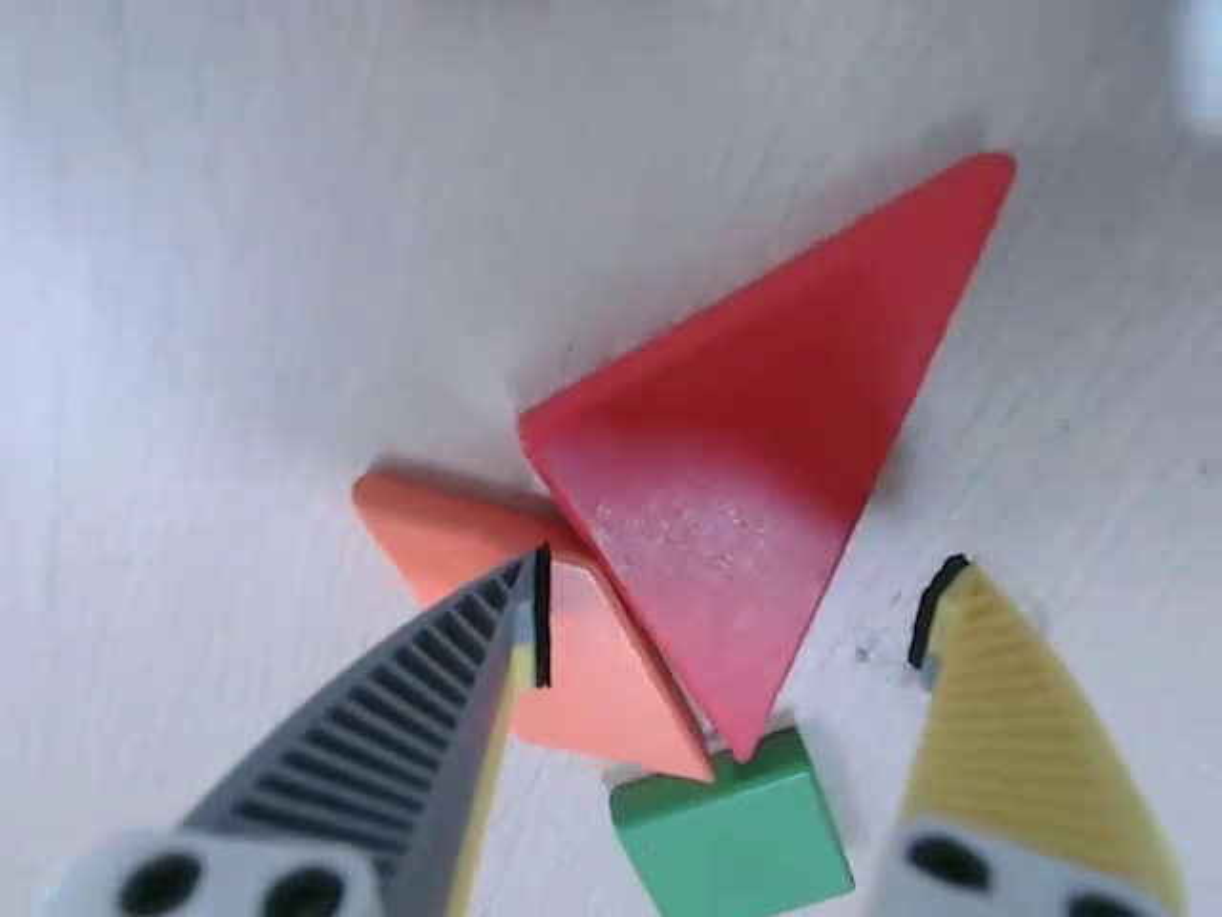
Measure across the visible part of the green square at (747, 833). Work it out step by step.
True size ≈ 3.6 cm
Endpoints: (636, 871), (830, 806)
Apparent size = √((830 − 636)² + (871 − 806)²) = 205 px
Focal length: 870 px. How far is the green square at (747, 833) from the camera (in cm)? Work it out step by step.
Depth = focal length × true size ÷ apparent size = 870 × 3.6 ÷ 205 = 15.3 cm
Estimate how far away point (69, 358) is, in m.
0.110
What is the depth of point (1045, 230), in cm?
11.1
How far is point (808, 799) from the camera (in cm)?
14.7
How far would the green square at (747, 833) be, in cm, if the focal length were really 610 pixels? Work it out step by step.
Depth = focal length × true size ÷ apparent size = 610 × 3.6 ÷ 205 = 10.7 cm
